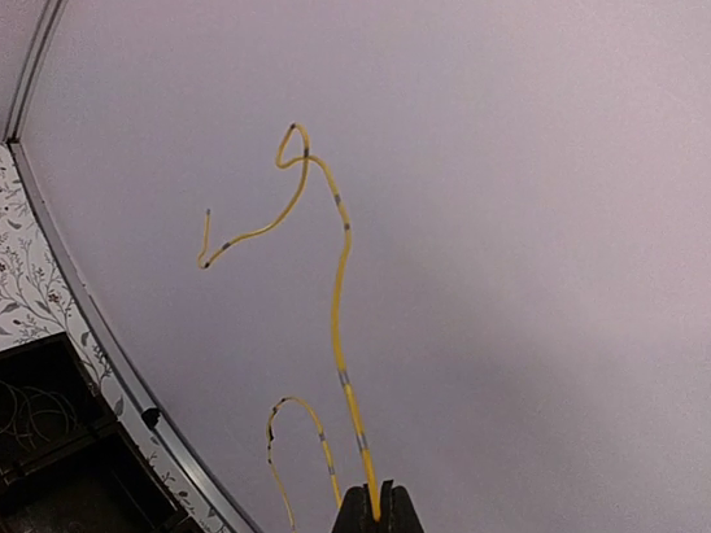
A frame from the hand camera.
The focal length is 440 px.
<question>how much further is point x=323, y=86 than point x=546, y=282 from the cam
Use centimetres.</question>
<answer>6.0 centimeters</answer>
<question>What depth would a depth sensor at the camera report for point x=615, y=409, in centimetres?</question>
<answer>26.9 centimeters</answer>
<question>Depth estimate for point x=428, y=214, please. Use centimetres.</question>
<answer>31.8 centimeters</answer>
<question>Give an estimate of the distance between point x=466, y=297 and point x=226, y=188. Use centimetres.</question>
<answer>24.6 centimeters</answer>
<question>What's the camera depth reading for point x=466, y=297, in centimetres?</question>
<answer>31.4 centimeters</answer>
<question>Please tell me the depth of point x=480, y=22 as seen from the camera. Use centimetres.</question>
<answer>27.5 centimeters</answer>
